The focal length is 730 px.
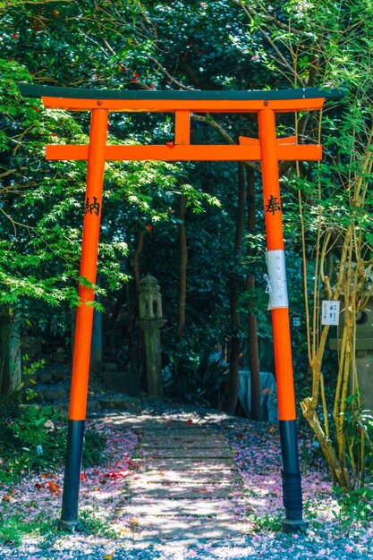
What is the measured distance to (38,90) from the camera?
468 centimetres

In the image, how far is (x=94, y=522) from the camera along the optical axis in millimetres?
4633

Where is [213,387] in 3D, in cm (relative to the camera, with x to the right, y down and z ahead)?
(42, 169, 1141)

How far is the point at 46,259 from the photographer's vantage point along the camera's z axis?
504cm

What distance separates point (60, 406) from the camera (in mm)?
8805

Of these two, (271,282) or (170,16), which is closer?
(271,282)

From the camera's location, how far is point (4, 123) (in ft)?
20.5

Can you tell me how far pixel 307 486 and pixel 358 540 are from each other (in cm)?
127

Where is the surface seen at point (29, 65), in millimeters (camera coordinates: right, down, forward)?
(-1398, -1903, 6473)

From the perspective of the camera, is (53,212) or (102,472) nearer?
(53,212)

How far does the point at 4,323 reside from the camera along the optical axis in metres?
8.19

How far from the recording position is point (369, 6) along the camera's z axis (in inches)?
201

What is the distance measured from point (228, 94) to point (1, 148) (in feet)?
6.23

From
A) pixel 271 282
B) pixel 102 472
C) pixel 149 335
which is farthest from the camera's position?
pixel 149 335

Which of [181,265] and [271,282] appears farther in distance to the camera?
[181,265]

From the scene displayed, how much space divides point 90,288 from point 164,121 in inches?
169

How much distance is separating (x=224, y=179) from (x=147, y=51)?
4.30 meters

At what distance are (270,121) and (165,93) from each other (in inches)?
28.2

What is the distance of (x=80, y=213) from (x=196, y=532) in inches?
114

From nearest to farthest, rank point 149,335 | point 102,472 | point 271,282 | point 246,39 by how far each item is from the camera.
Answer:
point 271,282 → point 102,472 → point 246,39 → point 149,335

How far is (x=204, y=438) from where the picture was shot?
7.48m

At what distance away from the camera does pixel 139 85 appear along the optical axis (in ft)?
25.0

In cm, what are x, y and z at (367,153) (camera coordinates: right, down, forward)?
(128, -90, 516)
